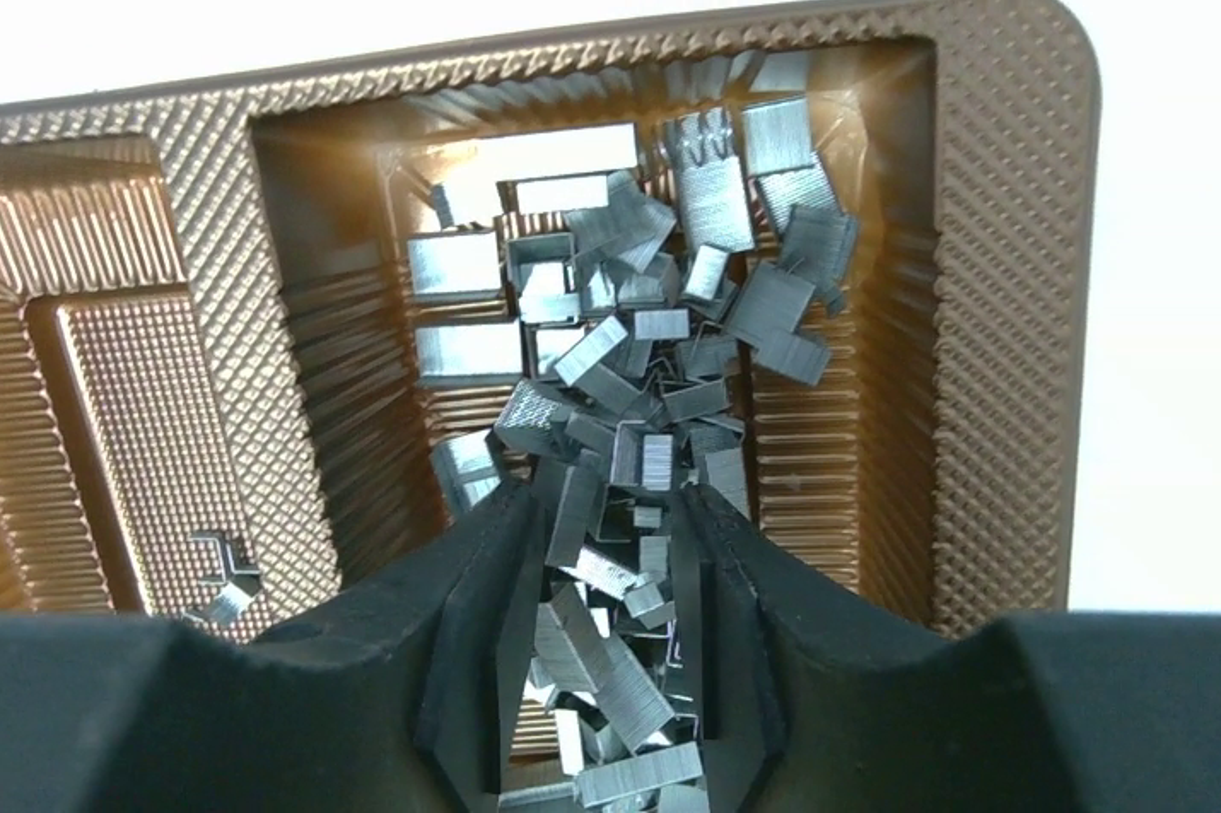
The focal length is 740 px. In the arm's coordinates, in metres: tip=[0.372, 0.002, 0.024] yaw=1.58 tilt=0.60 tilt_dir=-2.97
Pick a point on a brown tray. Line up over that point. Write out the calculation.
Brown tray: pixel (159, 316)
Going straight down, the gripper lands at: (606, 485)
Error right in the image ≈ -0.102 m
Error up in the image ≈ 0.031 m
Image right, in the arm's axes = (cos(yaw), sin(yaw)) = (cos(1.58), sin(1.58)) = (-0.009, 1.000)
Image up, in the arm's axes = (-sin(yaw), cos(yaw)) = (-1.000, -0.009)
Move = error right * image right + error up * image up = -0.102 * (-0.009, 1.000) + 0.031 * (-1.000, -0.009) = (-0.030, -0.102) m
Goal = tip + move = (0.372, 0.002) + (-0.030, -0.102) = (0.342, -0.100) m
Length of the move = sqrt((-0.030)^2 + (-0.102)^2) = 0.106 m
Lined up before the move (within 0.02 m)? 0.106 >= 0.02, so no
